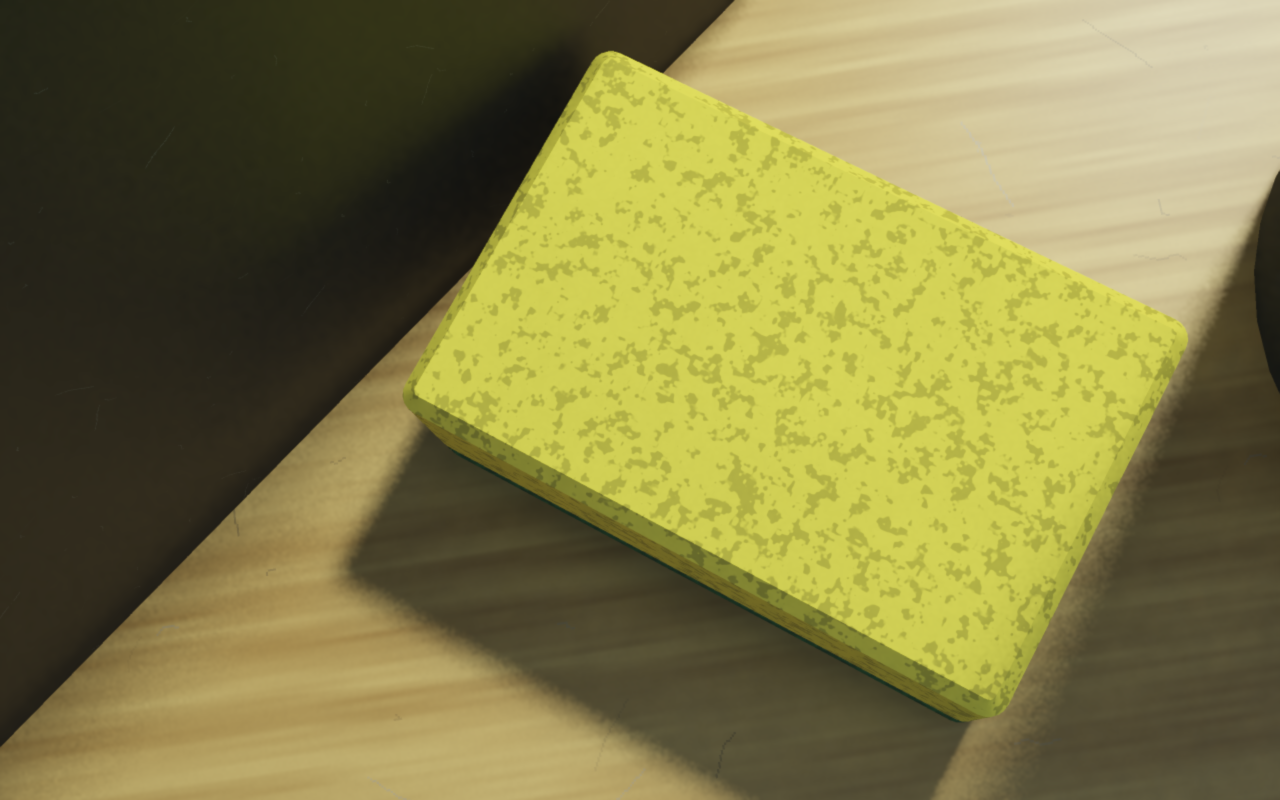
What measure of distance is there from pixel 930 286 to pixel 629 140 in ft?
0.146

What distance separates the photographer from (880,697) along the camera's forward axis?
0.234 metres

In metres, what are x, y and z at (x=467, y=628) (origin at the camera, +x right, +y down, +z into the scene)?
(-0.026, 0.034, 0.241)

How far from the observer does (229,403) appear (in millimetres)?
218

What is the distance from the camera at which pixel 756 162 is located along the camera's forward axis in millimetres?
216

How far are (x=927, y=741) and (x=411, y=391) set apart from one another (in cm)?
8.9

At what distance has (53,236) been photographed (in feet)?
0.520

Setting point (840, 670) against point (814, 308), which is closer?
point (814, 308)

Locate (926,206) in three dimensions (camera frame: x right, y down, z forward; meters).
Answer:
(0.038, -0.025, 0.214)

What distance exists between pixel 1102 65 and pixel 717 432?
0.307 ft

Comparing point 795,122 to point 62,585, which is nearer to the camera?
point 62,585

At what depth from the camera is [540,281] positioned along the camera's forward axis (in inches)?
8.47

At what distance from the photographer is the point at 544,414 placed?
0.693ft

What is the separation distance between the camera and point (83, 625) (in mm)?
234

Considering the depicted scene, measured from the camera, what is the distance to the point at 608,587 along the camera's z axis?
24.0 cm

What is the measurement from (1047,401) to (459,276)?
0.093 m

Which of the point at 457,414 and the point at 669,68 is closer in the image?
the point at 457,414
